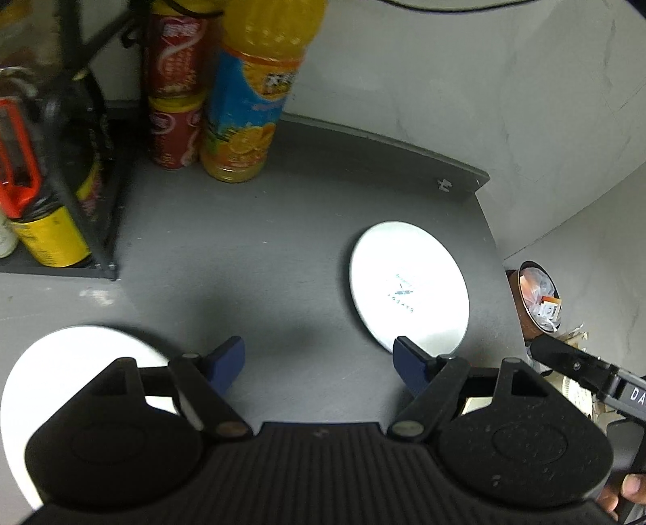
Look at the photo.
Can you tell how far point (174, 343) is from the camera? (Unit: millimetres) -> 238
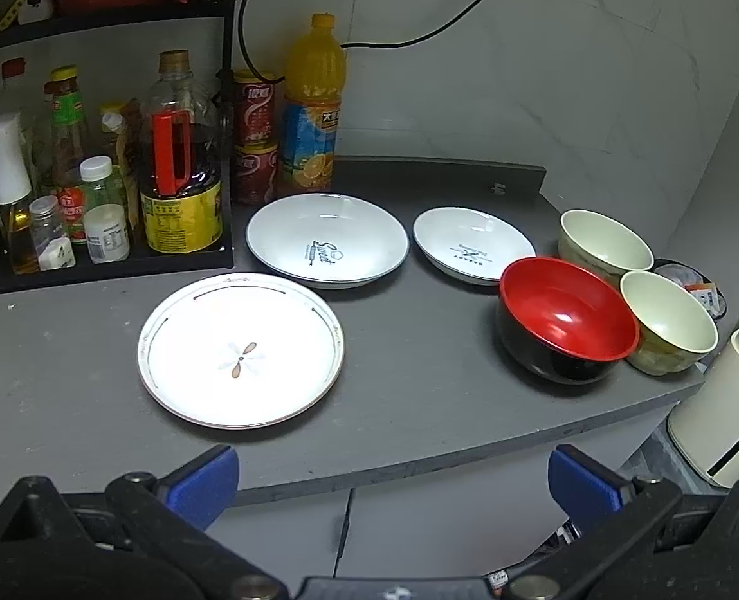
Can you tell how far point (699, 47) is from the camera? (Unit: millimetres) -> 725
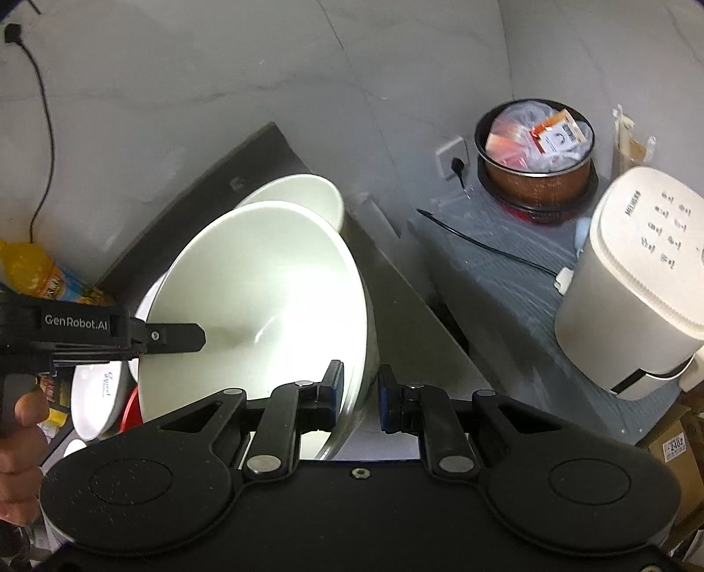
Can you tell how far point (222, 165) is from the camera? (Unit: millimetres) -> 452
